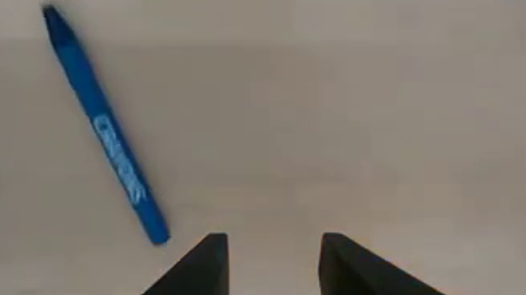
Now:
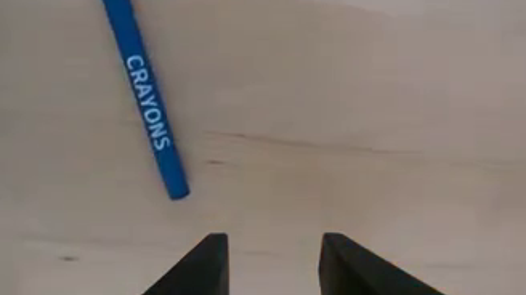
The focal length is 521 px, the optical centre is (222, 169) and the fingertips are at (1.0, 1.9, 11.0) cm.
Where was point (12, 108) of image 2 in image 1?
out of view
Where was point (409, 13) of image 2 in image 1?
[367, 43]
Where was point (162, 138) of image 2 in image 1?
[138, 189]
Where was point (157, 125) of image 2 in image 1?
[131, 177]
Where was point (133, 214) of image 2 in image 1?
[119, 262]
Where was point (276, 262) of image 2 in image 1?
[274, 283]
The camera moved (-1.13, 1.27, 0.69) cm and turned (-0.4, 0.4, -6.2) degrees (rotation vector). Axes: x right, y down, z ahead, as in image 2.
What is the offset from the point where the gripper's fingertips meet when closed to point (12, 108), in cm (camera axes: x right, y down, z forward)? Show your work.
Match in image 1: out of view, so can't triangulate
Estimated depth ≈ 17.0 cm
Right of the camera = (x - centre x) × depth / focal length = (12 - 222) × 17.0 / 521 = -6.9 cm
Down from the camera = (y - centre y) × depth / focal length = (108 - 169) × 17.0 / 521 = -2.0 cm
Offset = (right, down, depth) - fingertips = (-6.9, -2.0, 17.0) - (1.0, 1.9, 11.0) = (-7.9, -3.9, 6.0) cm
Between the fingers? no
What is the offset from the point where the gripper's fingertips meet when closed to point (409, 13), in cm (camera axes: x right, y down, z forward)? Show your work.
Match in image 1: (367, 43)
Lens distortion: small
Without the rotation = (367, 43) rotated by (0.4, -0.4, 6.2) degrees = (376, 56)
Shift in y = 56 - 13 = 43 px
Pixels from centre = 56 - 169 = -113 px
Depth = (focal length × move down - pixels from centre × move ahead) / shift = (521 × 1.27 - (-113) × 0.69) / 43 = (661.67 - (-77.97)) / 43 = 739.64 / 43 = 17.2 cm
Right of the camera = (x - centre x) × depth / focal length = (409 - 222) × 17.2 / 521 = 6.2 cm
Down from the camera = (y - centre y) × depth / focal length = (13 - 169) × 17.2 / 521 = -5.2 cm
Offset = (right, down, depth) - fingertips = (6.2, -5.2, 17.2) - (1.0, 1.9, 11.0) = (5.2, -7.1, 6.2) cm
Between the fingers? no
